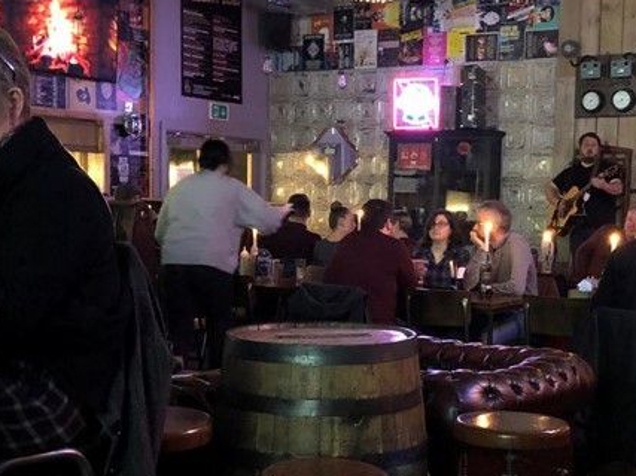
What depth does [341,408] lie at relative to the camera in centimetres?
255

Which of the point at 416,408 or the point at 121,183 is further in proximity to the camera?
the point at 121,183

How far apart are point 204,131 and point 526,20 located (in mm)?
3634

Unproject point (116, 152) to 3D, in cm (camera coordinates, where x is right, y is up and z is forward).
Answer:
(-194, 83, 944)

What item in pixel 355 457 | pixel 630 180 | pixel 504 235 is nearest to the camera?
pixel 355 457

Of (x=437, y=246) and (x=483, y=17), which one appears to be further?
(x=483, y=17)

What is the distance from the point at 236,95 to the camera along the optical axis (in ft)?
35.7

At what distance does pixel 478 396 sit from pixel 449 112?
6994 millimetres

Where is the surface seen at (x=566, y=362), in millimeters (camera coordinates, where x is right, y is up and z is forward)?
(970, -486, 3643)

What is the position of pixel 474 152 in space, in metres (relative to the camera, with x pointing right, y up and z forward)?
(1.60, 0.88, 9.63)

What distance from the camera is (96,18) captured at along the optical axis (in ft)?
29.8

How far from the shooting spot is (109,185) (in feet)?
30.6

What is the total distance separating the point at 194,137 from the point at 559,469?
760 centimetres

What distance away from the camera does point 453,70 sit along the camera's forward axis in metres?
10.1

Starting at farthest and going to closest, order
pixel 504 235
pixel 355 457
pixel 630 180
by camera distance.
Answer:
1. pixel 630 180
2. pixel 504 235
3. pixel 355 457

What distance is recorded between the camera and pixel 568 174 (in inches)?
350

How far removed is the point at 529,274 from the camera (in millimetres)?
5842

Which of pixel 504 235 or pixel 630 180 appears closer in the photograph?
pixel 504 235

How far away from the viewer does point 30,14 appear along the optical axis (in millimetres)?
8467

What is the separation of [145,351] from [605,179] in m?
7.29

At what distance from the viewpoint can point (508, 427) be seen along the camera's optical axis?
9.34 ft

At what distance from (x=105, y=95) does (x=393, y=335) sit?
7.01 m

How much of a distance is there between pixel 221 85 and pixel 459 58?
265cm
